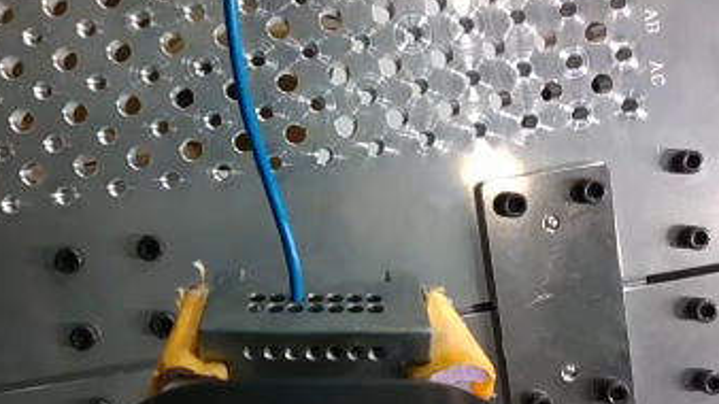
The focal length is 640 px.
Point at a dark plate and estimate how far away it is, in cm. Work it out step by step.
Location: (554, 281)
Edge pixels: (487, 302), (622, 286)
Size in the image = sqrt((622 - 487)^2 + (302 - 286)^2) = 136 px
Physical size ≈ 5.3 cm
Distance = focal length * physical size / size in the image = 640 * 5.3 / 136 = 24.9 cm
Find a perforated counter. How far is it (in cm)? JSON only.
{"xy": [11, 81], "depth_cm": 23.9}
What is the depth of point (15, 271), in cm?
24.6
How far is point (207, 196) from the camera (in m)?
0.247
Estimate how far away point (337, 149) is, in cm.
24.7
